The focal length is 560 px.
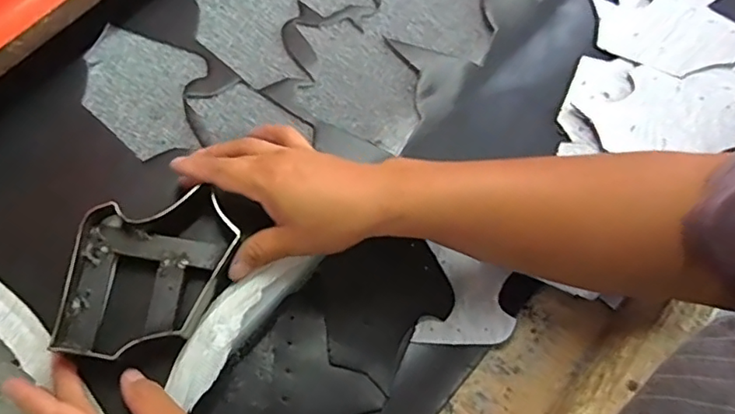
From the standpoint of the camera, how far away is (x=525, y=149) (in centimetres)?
49.5

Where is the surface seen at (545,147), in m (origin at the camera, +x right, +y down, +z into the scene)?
(0.149, -0.051, 0.500)

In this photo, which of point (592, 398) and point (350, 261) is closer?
point (592, 398)

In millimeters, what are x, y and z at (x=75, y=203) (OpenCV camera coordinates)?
(-231, -3, 419)

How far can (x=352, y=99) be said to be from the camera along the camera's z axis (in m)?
0.480

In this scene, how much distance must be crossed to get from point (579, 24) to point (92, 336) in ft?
1.619

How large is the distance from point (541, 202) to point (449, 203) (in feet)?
0.190

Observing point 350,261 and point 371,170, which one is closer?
point 371,170

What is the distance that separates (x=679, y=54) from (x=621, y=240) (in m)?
0.269

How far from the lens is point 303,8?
19.93 inches

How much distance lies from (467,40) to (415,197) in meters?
0.207

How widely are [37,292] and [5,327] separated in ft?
0.103

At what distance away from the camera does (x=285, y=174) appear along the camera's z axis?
0.371m

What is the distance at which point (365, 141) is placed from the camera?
464 mm

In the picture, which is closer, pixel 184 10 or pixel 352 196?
pixel 352 196

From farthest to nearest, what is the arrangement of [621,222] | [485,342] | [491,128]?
[491,128] → [485,342] → [621,222]

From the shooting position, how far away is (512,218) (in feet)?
1.233

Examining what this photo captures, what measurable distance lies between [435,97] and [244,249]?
0.689ft

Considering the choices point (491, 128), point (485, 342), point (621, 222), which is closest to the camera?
point (621, 222)

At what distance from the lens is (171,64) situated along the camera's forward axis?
0.470 meters

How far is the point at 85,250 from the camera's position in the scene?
0.384 meters

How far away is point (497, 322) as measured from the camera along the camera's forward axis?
438mm

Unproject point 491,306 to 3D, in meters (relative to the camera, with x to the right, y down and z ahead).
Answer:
(0.092, 0.075, 0.446)
